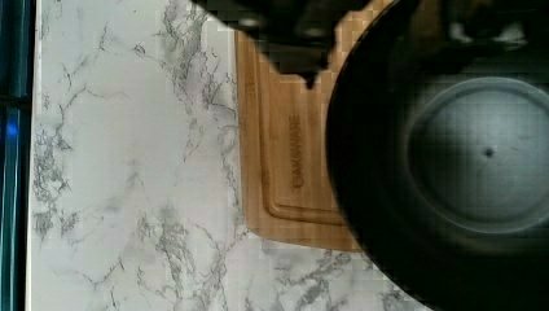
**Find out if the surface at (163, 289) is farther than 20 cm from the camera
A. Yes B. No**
A

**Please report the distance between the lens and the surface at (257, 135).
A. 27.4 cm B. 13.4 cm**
A

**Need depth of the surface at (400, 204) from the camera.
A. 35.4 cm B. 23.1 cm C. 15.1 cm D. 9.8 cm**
B

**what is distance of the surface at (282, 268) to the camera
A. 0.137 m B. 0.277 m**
B

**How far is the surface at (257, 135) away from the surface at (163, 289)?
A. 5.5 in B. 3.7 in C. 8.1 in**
A

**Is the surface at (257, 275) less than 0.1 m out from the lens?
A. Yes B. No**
B

